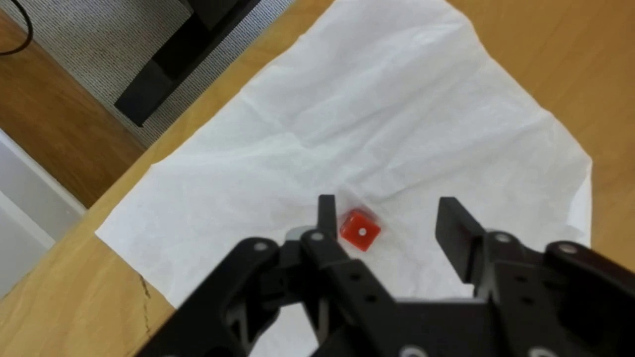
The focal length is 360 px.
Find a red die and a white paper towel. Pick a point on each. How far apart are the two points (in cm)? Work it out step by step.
Red die: pixel (360, 231), depth ≈ 18.7 cm
White paper towel: pixel (384, 119), depth ≈ 18.6 cm
Difference across the image ≈ 5.9 cm
Depth difference = 18.7 - 18.6 = 0.1 cm
Total distance = √(difference across the image² + depth difference²) = √(5.9² + 0.1²) = 5.9 cm
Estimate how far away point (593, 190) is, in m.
0.203
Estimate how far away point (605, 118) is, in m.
0.201
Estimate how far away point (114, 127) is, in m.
0.940
